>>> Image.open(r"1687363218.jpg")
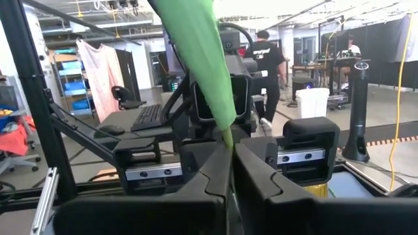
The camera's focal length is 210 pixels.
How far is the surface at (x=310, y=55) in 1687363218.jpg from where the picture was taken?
Its depth is about 472 cm.

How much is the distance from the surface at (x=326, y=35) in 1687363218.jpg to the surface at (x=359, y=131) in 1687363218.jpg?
Around 296 cm.

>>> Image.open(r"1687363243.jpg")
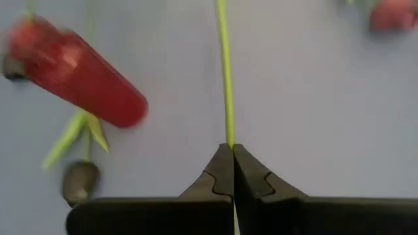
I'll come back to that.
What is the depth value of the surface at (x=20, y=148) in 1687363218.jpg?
It's 259 cm away.

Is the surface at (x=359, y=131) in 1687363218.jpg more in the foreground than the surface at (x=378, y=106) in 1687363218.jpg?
yes

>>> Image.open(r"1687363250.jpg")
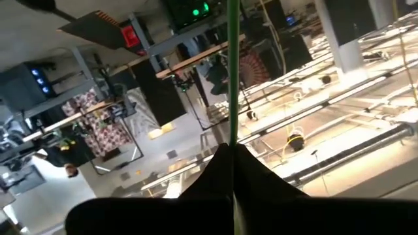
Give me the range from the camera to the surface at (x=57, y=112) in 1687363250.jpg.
The depth is 294 cm.

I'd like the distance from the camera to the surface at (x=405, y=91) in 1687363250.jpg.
Depth: 359 cm.

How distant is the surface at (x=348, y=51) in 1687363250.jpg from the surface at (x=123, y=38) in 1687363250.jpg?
I'd say 360 cm.

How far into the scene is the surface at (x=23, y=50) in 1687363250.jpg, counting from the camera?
221 cm from the camera.

